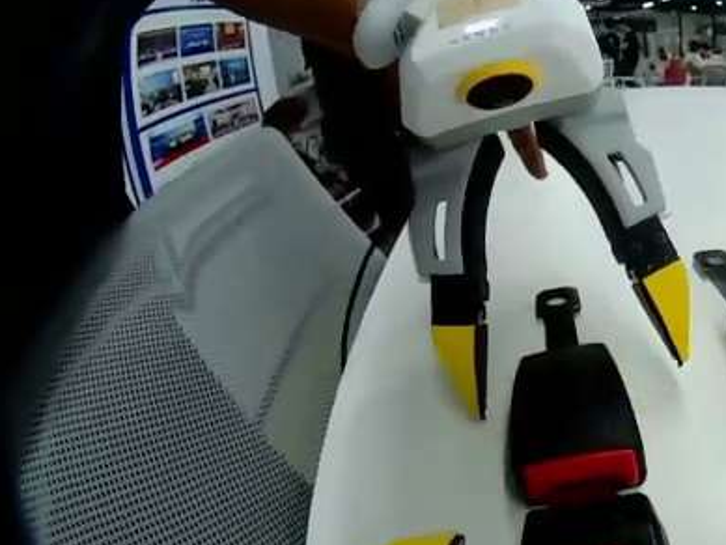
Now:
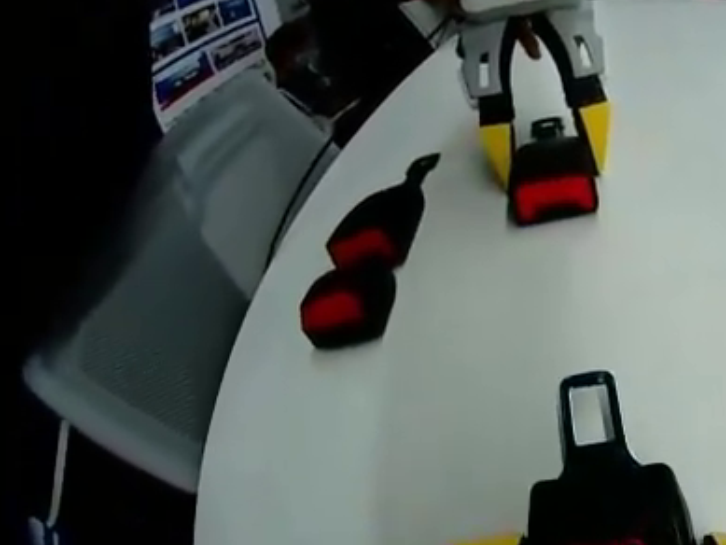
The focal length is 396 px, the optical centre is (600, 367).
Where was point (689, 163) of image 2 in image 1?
out of view
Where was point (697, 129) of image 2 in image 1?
out of view
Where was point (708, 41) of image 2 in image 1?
out of view
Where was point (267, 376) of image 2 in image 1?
out of view
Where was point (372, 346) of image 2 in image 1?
out of view
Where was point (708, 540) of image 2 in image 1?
on the gripper
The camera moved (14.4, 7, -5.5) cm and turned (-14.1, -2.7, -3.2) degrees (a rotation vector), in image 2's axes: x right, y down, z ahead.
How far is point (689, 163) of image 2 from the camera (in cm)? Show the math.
Match in image 1: out of view, so can't triangulate
Depth ≈ 24.8 cm
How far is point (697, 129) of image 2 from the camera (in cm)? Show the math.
Match in image 1: out of view, so can't triangulate
Depth ≈ 28.1 cm
